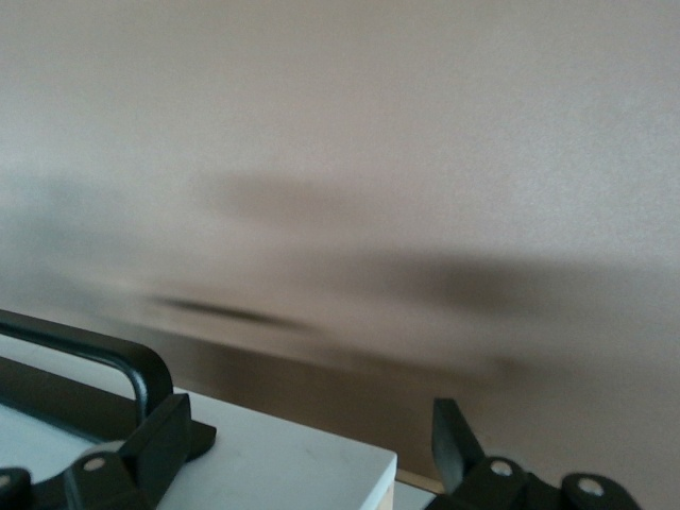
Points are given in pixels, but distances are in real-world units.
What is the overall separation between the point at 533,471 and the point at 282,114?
28.7 cm

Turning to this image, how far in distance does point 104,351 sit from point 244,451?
2.50 inches

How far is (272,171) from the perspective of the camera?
0.31 metres

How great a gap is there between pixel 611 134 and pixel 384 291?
15.7cm

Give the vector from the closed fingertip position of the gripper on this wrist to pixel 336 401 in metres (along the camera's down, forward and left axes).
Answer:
(0.045, 0.133, -0.006)

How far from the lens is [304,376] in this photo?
1.008 ft

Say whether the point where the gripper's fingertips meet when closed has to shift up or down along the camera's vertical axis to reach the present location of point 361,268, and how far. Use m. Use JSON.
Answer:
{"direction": "up", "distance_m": 0.052}

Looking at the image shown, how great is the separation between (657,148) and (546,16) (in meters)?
0.09

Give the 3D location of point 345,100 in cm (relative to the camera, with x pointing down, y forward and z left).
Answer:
(-10.6, 27.8, -0.2)

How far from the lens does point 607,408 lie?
0.738 feet

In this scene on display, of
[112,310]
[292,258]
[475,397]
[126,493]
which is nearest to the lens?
[126,493]

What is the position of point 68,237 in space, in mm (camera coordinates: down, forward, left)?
(-20, 417, 281)

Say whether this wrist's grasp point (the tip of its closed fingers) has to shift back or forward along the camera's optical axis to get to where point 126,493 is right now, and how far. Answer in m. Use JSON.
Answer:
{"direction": "back", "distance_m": 0.074}

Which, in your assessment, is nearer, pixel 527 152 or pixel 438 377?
pixel 527 152

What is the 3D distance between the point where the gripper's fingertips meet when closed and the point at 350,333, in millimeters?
126

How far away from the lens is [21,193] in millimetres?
445

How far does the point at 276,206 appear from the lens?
307 millimetres

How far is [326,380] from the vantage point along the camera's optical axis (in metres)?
0.30

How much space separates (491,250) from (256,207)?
0.17 meters

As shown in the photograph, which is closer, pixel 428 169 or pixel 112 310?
pixel 428 169

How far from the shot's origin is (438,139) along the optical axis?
25.4 centimetres

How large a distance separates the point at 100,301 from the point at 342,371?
0.27m

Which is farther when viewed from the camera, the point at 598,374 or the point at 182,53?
the point at 182,53

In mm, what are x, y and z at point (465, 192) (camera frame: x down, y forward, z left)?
(-39, 249, -75)

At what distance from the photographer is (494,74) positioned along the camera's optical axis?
0.780 ft

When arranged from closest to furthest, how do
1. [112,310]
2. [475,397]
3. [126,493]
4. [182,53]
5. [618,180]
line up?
[126,493], [618,180], [475,397], [182,53], [112,310]

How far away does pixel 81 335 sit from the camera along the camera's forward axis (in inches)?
6.31
